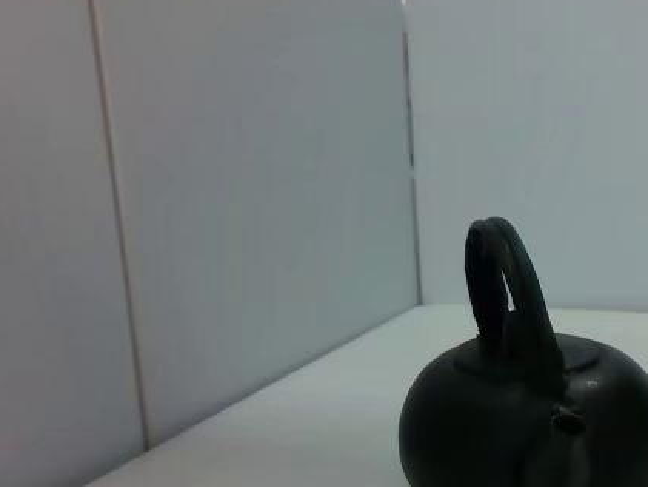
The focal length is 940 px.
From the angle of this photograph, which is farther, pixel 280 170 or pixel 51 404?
pixel 280 170

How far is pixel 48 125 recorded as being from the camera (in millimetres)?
548

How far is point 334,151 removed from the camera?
803 mm

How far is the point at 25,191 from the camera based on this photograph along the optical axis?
536 millimetres

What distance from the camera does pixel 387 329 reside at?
0.89 meters

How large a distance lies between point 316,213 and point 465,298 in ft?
0.75

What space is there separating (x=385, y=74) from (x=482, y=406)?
1.616 ft

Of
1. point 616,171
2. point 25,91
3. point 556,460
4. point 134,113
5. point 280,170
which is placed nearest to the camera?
point 556,460

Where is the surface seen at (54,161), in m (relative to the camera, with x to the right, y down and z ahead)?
(-0.153, -0.047, 0.552)

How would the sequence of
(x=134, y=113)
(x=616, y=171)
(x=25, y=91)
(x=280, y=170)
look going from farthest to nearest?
(x=616, y=171) > (x=280, y=170) > (x=134, y=113) > (x=25, y=91)

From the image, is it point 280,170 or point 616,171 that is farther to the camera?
point 616,171

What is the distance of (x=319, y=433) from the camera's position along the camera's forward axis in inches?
24.66

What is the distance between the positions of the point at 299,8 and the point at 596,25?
26.4 centimetres

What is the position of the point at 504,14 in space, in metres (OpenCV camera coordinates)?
(0.164, -0.208, 0.855)

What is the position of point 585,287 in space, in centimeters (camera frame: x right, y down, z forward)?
(24.7, 4.1, 87.4)

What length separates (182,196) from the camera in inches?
25.37

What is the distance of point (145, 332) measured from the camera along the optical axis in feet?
2.04

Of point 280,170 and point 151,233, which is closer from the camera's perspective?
point 151,233

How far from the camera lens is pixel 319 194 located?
0.79 meters

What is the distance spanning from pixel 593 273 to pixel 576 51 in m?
0.20

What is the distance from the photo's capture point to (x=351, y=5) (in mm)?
813

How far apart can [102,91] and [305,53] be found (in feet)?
0.73

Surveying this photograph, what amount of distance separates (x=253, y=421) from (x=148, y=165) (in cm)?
19.3
